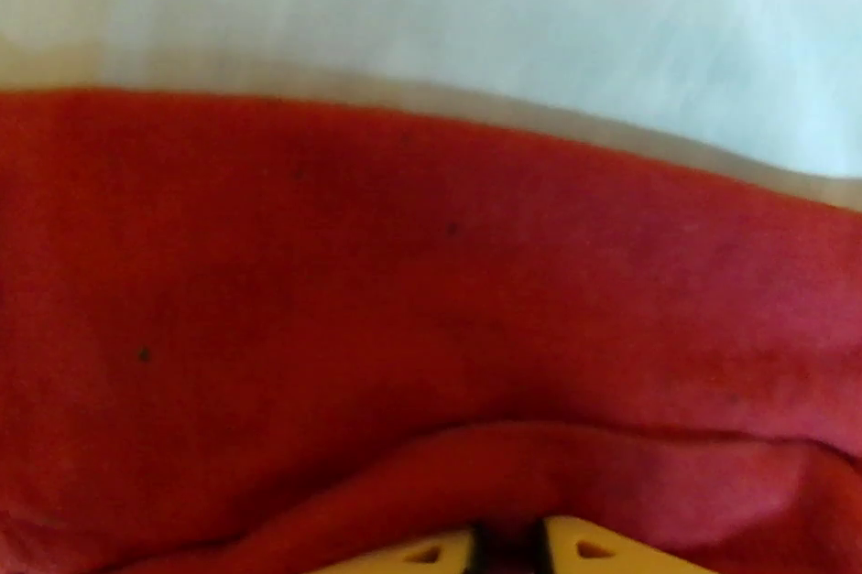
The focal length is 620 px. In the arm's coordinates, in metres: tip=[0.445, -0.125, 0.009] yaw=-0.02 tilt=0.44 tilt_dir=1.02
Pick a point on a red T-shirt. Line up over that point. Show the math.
Red T-shirt: at (452, 284)
Going straight down, the gripper lands at: (453, 502)
Error right in the picture ≈ -0.001 m
Error up in the picture ≈ 0.037 m
Picture right, in the arm's axes = (cos(yaw), sin(yaw)) = (cos(-0.02), sin(-0.02)) = (1.000, -0.020)
Picture up, in the arm's axes = (-sin(yaw), cos(yaw)) = (0.020, 1.000)
Move = error right × picture right + error up × picture up = -0.001 × (1.000, -0.020) + 0.037 × (0.020, 1.000) = (0.000, 0.037) m
New position = tip + move = (0.445, -0.125) + (0.000, 0.037) = (0.445, -0.088) m
Length of the move = √(0.000² + 0.037²) = 0.037 m
Lined up before the move (within 0.02 m)? 0.037 ≥ 0.02, so no
